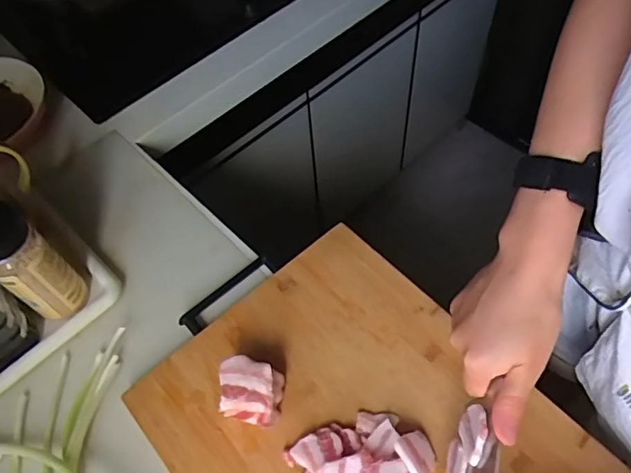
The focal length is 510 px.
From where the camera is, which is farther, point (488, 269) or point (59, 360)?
point (59, 360)

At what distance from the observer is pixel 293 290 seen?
0.553 metres

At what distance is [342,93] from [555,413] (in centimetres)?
85.5

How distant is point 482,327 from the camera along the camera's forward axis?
0.371 m

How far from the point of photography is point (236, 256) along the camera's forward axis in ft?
1.964

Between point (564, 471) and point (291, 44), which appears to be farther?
point (291, 44)

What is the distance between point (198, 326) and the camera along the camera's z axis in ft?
1.806

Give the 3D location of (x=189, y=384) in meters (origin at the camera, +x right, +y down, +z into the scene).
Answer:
(-0.123, 0.146, 0.503)

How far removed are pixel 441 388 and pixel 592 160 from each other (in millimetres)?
247

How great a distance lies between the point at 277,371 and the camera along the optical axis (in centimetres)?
50.2

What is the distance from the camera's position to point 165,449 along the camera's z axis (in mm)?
476

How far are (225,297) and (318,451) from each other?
0.200 meters

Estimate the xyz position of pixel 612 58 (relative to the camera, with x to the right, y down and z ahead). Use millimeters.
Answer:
(190, -114, 328)

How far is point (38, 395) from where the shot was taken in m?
0.529

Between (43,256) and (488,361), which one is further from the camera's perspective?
(43,256)

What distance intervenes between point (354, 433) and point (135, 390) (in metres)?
0.216

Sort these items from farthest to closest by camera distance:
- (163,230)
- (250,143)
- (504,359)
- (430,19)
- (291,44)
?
(430,19), (250,143), (291,44), (163,230), (504,359)

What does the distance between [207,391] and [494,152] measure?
1593 mm

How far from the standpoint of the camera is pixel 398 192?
63.78 inches

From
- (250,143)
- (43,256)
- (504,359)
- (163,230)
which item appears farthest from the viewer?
(250,143)

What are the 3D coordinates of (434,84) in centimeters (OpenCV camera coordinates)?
(35.4, -45.1, 151.9)

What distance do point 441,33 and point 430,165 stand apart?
0.493 m

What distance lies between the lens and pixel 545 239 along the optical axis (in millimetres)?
354
